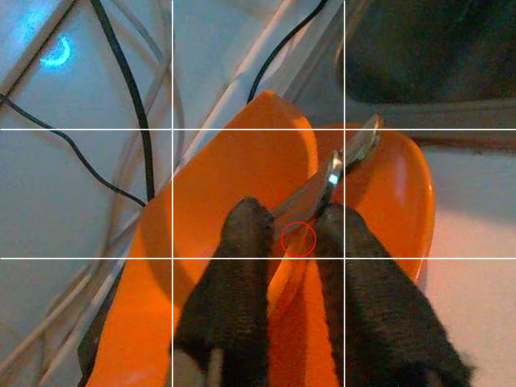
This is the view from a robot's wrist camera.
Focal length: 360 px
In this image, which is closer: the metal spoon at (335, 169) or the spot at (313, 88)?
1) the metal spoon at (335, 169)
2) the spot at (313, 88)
1) the metal spoon at (335, 169)
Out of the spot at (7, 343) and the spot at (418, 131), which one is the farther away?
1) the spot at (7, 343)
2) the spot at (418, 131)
1) the spot at (7, 343)
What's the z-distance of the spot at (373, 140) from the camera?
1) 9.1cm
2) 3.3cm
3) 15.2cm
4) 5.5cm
1) 9.1cm
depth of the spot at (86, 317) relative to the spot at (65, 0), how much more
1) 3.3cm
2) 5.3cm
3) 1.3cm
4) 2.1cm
2) 5.3cm
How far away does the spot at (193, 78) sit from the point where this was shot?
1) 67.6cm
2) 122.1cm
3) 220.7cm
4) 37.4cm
4) 37.4cm
